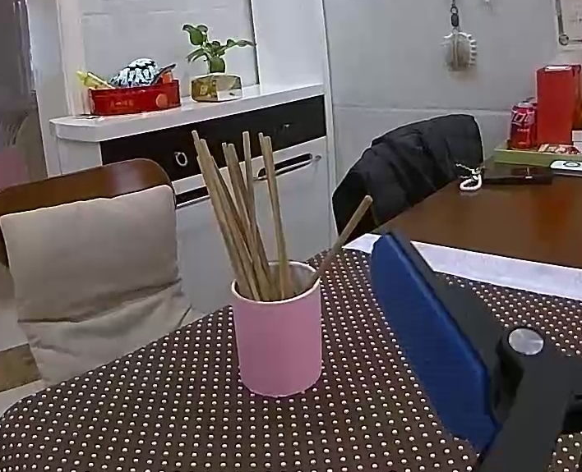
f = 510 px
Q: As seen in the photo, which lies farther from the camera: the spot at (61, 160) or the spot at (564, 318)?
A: The spot at (61, 160) is further.
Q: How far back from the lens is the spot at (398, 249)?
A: 0.113 m.
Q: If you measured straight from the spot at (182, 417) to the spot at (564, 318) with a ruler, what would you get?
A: That's roughly 0.415 m.
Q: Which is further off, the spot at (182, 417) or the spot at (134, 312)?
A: The spot at (134, 312) sits farther back.
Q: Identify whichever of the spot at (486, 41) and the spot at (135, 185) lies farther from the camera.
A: It would be the spot at (486, 41).
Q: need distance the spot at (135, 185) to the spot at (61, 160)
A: They're about 0.420 m apart.
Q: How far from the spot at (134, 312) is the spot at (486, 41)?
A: Roughly 1.169 m.
